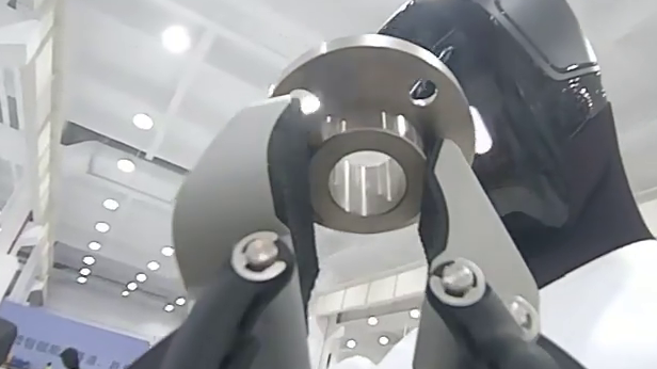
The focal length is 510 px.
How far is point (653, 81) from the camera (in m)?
5.715
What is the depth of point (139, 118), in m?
7.709
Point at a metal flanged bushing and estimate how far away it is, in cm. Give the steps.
Position in the image: (387, 99)
Edge pixels: (349, 39), (412, 221)
Size in the image = √((412 − 349)² + (221 − 39)²) = 193 px
Actual size ≈ 5.2 cm
Distance = focal length × actual size ÷ size in the image = 510 × 5.2 ÷ 193 = 13.7 cm
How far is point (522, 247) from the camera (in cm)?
39.1
